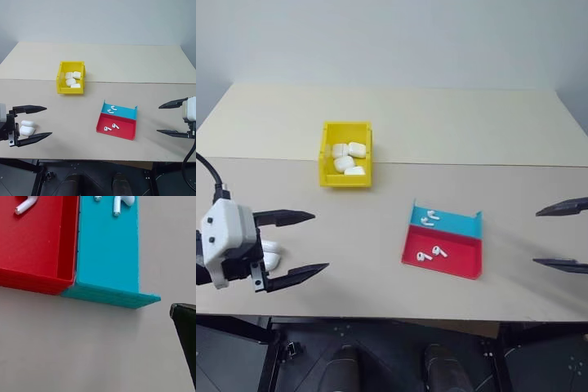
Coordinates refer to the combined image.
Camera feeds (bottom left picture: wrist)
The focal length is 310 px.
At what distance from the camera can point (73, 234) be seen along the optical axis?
0.763ft

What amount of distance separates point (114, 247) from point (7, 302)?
0.359ft

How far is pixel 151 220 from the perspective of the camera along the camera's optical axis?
31.4 centimetres

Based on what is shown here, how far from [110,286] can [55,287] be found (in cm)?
6.0

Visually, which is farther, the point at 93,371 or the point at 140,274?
the point at 140,274

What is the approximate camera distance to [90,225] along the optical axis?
0.272m

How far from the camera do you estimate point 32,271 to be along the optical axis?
234mm

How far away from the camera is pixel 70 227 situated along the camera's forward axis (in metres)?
0.240

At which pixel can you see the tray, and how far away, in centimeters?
(12, 251), 23.2 centimeters

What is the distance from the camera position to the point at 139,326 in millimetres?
270

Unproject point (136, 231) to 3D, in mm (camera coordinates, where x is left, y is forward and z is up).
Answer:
(-35, 296, 58)

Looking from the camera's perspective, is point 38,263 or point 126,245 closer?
point 38,263

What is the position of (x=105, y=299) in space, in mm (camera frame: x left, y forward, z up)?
(-6, 248, -4)

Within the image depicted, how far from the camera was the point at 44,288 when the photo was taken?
224 mm

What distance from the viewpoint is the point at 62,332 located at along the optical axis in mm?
236

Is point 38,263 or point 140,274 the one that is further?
point 140,274

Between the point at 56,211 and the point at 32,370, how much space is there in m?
0.130

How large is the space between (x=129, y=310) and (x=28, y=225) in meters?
0.109
